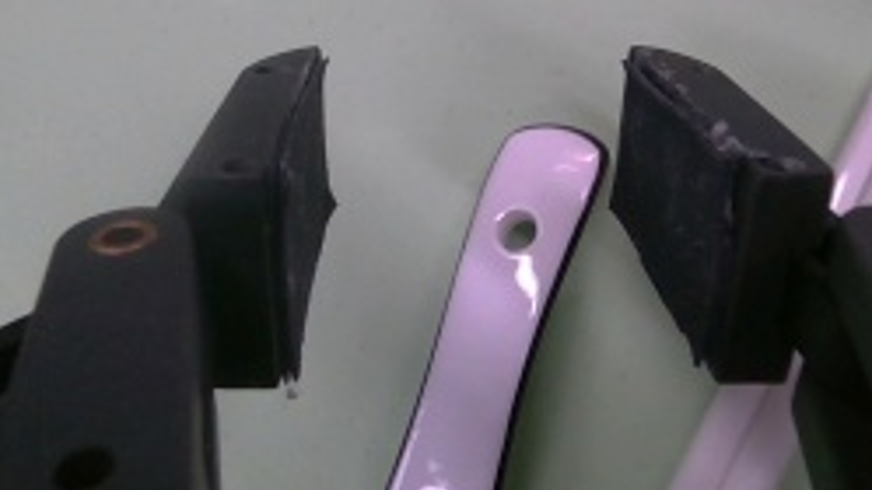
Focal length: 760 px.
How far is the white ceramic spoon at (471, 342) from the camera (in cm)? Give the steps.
Physical size ~ 1.4 cm
Endpoints: (441, 332), (528, 361)
Apparent size = sqrt((528 - 441)**2 + (361 - 332)**2) = 92 px
Distance from the camera = focal length * physical size / apparent size = 760 * 1.4 / 92 = 11.6 cm
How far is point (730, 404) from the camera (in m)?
0.103
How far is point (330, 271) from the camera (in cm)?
13.0
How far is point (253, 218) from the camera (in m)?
0.075
